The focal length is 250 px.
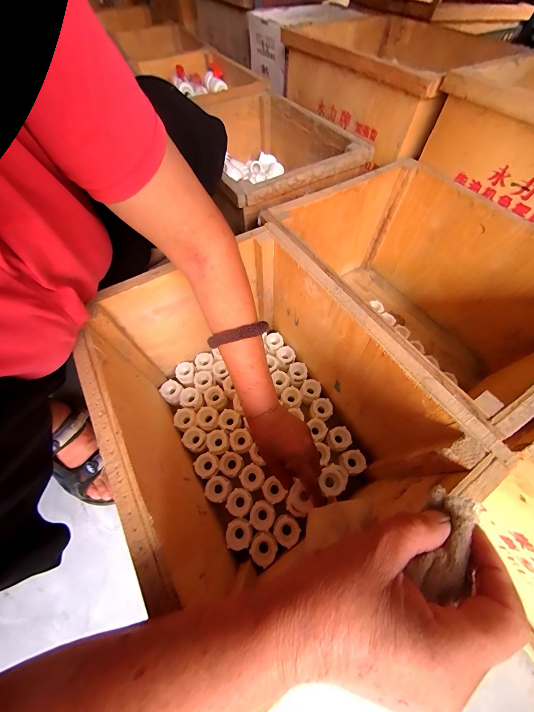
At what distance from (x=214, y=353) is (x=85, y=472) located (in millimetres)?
291

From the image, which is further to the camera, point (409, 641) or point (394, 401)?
point (394, 401)

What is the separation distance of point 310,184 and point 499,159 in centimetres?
29.9

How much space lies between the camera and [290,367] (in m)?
0.494

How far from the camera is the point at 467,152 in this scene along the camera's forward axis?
419mm

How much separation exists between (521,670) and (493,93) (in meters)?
0.811

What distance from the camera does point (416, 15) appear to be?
64.7 centimetres

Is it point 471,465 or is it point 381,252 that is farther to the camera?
point 381,252

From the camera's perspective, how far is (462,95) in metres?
0.385

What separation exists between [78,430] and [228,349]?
1.033 feet

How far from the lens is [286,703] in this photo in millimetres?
325

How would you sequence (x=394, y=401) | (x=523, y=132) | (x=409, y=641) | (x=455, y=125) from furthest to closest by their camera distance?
(x=455, y=125), (x=523, y=132), (x=394, y=401), (x=409, y=641)

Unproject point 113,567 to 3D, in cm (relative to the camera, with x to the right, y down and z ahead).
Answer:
(-24.8, 34.0, 39.7)

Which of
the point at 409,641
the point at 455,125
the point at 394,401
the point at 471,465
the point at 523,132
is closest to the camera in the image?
the point at 409,641

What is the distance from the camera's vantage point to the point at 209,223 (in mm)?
244

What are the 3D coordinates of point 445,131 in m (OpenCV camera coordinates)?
(0.311, -0.392, 0.429)

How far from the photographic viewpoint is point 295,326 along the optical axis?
446mm

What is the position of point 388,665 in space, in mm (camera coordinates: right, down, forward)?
(57, 146, 116)

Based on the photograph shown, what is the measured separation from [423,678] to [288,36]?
1.004 m

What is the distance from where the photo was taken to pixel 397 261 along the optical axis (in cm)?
60.6

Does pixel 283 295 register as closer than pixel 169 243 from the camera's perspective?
No

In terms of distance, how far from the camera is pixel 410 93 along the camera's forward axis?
42.6cm

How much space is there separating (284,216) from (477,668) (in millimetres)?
476
